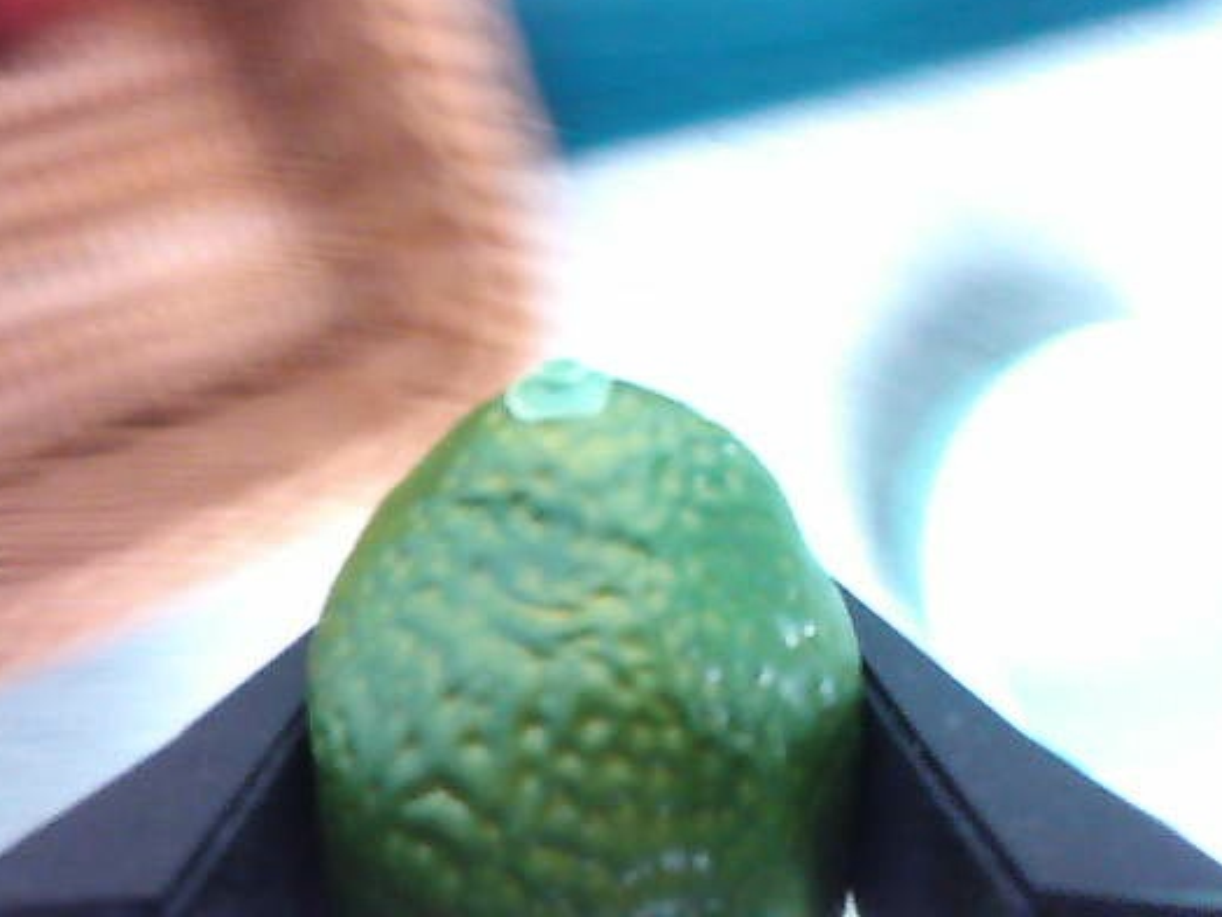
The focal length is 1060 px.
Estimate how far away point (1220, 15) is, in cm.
35.1
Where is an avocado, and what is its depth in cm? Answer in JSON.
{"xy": [586, 673], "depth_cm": 7.5}
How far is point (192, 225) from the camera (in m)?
0.26
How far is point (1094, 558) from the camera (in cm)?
33.6
